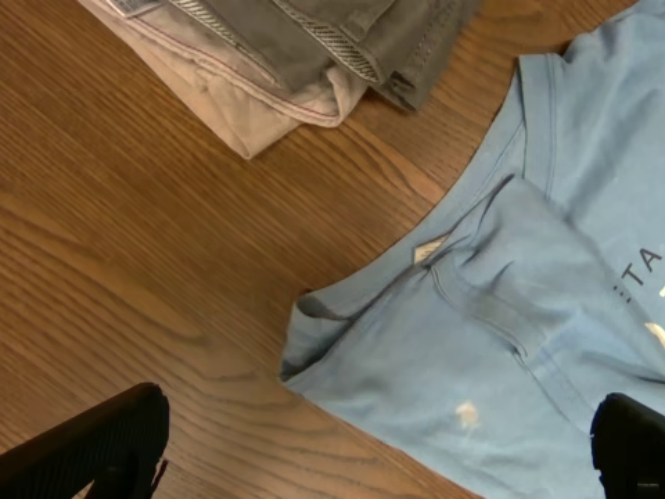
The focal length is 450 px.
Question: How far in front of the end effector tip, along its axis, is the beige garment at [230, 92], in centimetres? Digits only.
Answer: 19.0

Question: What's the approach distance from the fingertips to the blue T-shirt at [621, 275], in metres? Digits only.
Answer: 0.174

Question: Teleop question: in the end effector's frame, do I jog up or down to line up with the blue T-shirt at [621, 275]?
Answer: down

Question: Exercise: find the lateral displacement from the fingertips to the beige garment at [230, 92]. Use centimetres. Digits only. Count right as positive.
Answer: -8.5

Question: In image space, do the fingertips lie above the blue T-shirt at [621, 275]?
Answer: no

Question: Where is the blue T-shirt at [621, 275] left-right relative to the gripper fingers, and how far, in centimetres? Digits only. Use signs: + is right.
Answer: +14.8

